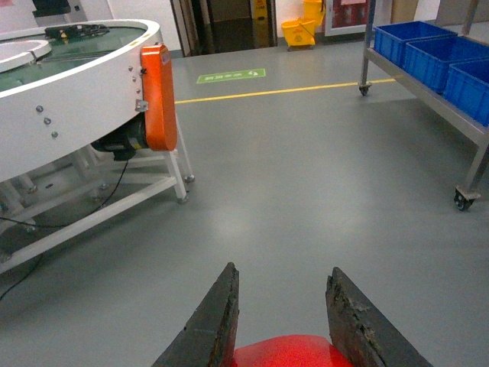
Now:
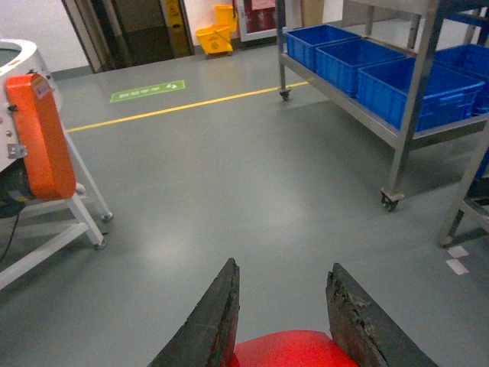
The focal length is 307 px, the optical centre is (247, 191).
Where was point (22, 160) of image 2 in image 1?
[143, 113]
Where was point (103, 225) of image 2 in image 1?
[186, 185]
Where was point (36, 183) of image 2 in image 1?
[150, 134]
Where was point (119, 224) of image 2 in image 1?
[199, 186]
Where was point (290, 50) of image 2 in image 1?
[377, 45]
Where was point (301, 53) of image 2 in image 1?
[389, 48]
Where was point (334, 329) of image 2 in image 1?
on the gripper
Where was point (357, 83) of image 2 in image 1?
[446, 79]
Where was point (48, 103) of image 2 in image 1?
[168, 70]
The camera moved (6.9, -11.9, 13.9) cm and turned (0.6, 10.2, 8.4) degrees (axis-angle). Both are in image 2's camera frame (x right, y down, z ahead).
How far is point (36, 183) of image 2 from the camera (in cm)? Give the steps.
Match in image 1: (150, 134)
Lens distortion: small
Without the rotation = (150, 134) rotated by (-0.6, -10.2, -8.4) degrees = (78, 153)
Shift in x = 78 - 36 = 42 px
Pixels from centre = 78 - 247 = -169 px
Depth = (focal length * move right - pixels from centre * move ahead) / shift = (307 * 6.9 - (-169) * 13.9) / 42 = (2118.3 - (-2349.1)) / 42 = 4467.4 / 42 = 106.4 cm
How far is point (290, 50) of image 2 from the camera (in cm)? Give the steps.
Match in image 1: (377, 45)
Lens distortion: small
Without the rotation = (377, 45) rotated by (-0.6, -10.2, -8.4) degrees = (295, 44)
Shift in y = 44 - 50 = -6 px, too small to triangulate
Depth by eye: about 221.0 cm
